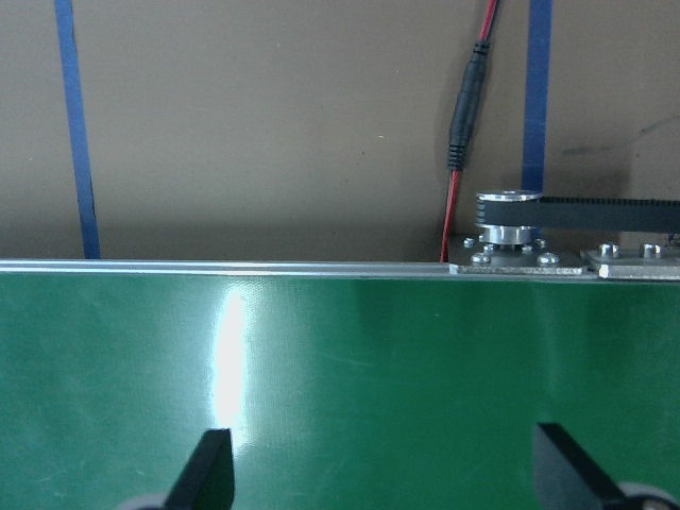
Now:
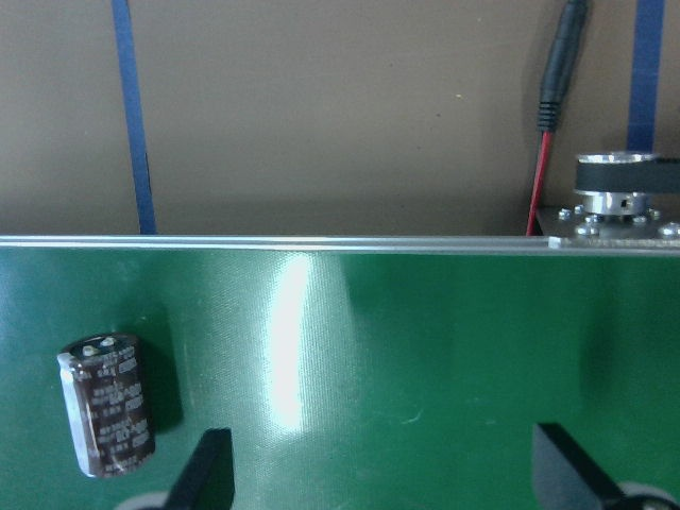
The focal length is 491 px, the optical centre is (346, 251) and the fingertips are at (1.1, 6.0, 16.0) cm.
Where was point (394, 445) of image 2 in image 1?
[350, 447]
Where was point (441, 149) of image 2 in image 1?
[366, 182]
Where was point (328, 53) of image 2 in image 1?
[265, 94]
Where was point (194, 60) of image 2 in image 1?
[140, 95]
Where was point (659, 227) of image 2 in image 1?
[538, 256]
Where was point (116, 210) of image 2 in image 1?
[60, 234]
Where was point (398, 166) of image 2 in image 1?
[329, 196]
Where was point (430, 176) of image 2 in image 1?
[357, 207]
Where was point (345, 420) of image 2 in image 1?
[304, 425]
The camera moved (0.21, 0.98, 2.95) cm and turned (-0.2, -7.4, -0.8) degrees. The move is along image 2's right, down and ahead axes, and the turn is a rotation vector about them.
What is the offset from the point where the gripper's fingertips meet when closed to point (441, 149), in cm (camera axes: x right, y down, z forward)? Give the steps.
Same point in image 1: (366, 182)
Lens distortion: small
With the camera's turn undone = (366, 182) rotated by (0.2, 7.4, 0.8) degrees = (431, 180)
Parallax in y = 180 - 149 = 31 px
Pixels from centre = 180 - 251 = -71 px
Depth = (focal length * move down - pixels from centre * move ahead) / parallax = (491 * 0.98 - (-71) * 2.95) / 31 = (481.18 - (-209.45)) / 31 = 690.63 / 31 = 22.3 cm
Right of the camera = (x - centre x) * depth / focal length = (441 - 346) * 22.3 / 491 = 4.3 cm
Down from the camera = (y - centre y) * depth / focal length = (149 - 251) * 22.3 / 491 = -4.6 cm
Offset = (right, down, depth) - fingertips = (4.3, -4.6, 22.3) - (1.1, 6.0, 16.0) = (3.2, -10.6, 6.3) cm
Would the fingertips close on that exact spot? no
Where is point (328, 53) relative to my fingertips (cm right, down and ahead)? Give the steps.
Same point in image 1: (265, 94)
Lens distortion: small
With the camera's turn undone = (265, 94) rotated by (0.2, 7.4, 0.8) degrees = (331, 93)
Parallax in y = 93 - 53 = 40 px
Pixels from centre = 93 - 251 = -158 px
Depth = (focal length * move down - pixels from centre * move ahead) / parallax = (491 * 0.98 - (-158) * 2.95) / 40 = (481.18 - (-466.1)) / 40 = 947.28 / 40 = 23.7 cm
Right of the camera = (x - centre x) * depth / focal length = (328 - 346) * 23.7 / 491 = -0.9 cm
Down from the camera = (y - centre y) * depth / focal length = (53 - 251) * 23.7 / 491 = -9.6 cm
Offset = (right, down, depth) - fingertips = (-0.9, -9.6, 23.7) - (1.1, 6.0, 16.0) = (-2.0, -15.6, 7.7) cm
Would the fingertips close on that exact spot? no
